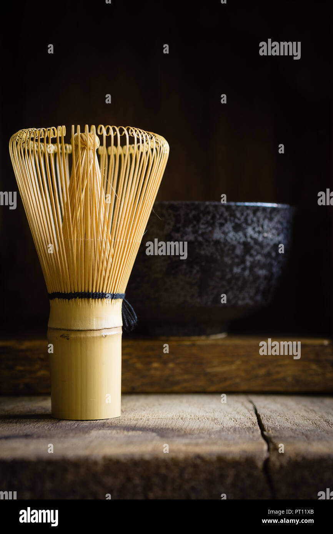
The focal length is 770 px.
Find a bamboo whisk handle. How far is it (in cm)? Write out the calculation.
Pixel: (85, 359)
Endpoints: (85, 299), (86, 418)
Span in the image = √((86 - 85)² + (418 - 299)²) = 119 px
True span ≈ 4.7 cm
Distance from the camera = focal length · true span / span in the image = 770 · 4.7 / 119 = 30.4 cm
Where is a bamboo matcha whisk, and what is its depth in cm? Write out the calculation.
Pixel: (86, 249)
Endpoints: (84, 418), (86, 125)
Span in the image = √((86 - 84)² + (418 - 125)²) = 293 px
True span ≈ 11.6 cm
Distance from the camera = focal length · true span / span in the image = 770 · 11.6 / 293 = 30.5 cm
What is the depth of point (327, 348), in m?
0.357
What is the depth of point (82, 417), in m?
0.307
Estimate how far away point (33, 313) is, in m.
0.431
